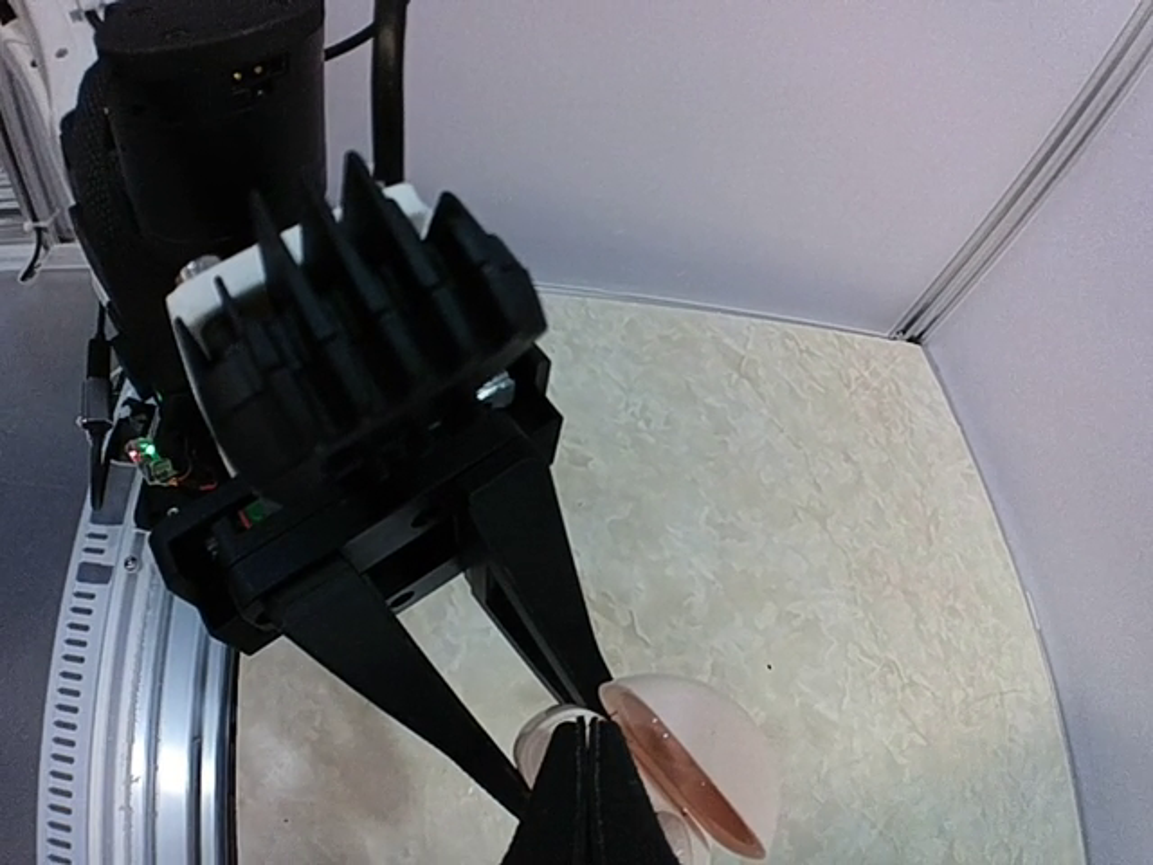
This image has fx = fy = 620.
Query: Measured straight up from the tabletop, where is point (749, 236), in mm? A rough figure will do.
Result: 62 mm
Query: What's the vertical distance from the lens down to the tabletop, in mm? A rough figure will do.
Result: 387 mm
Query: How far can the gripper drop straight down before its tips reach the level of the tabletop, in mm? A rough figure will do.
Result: 284 mm
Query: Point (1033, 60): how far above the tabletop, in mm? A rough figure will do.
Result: 366 mm
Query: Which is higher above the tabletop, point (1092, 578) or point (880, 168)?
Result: Point (880, 168)
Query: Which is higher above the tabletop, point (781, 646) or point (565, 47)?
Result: Point (565, 47)
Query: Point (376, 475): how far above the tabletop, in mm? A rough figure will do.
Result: 276 mm
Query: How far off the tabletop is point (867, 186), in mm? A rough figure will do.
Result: 157 mm
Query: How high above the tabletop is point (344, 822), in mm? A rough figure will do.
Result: 0 mm
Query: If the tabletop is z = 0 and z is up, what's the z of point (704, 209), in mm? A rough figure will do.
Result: 83 mm
